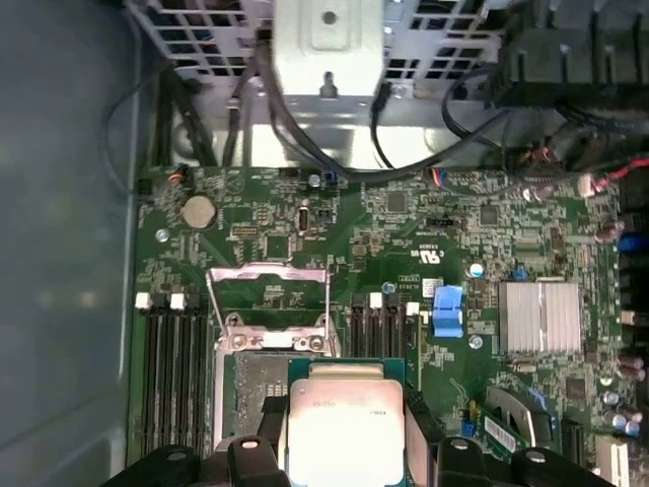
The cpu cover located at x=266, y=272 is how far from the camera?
7.8 inches
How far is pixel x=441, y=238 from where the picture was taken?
9.9 inches
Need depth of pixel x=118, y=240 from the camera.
9.1 inches
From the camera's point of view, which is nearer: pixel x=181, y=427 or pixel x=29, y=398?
pixel x=29, y=398
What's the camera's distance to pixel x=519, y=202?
10.0 inches
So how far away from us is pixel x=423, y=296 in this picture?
9.7 inches
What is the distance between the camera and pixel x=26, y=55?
6.0 inches
